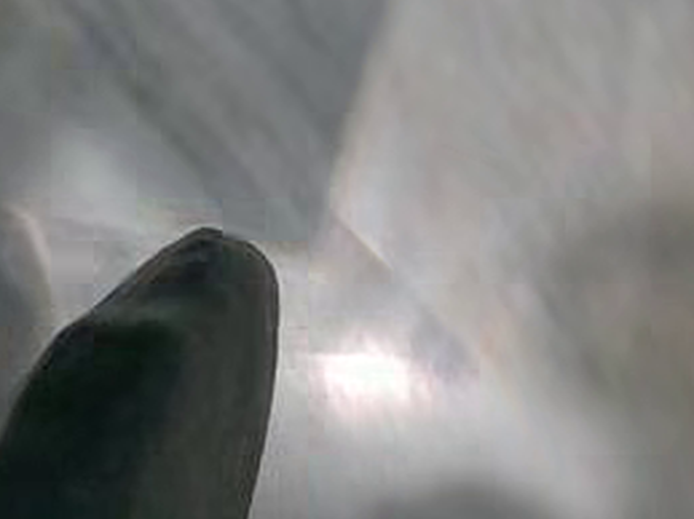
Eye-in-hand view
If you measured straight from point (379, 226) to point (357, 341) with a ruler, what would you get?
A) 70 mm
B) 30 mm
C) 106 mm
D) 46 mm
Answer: A
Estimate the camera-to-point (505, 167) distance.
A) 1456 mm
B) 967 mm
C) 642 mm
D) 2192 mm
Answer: C
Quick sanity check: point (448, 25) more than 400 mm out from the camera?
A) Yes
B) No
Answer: A
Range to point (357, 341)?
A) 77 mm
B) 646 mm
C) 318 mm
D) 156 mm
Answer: B
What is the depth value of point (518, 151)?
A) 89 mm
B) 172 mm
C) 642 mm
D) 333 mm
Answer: C
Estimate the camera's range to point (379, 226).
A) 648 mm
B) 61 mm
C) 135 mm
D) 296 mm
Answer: A
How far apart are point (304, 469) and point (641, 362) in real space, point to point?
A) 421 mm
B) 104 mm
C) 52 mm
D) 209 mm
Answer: D
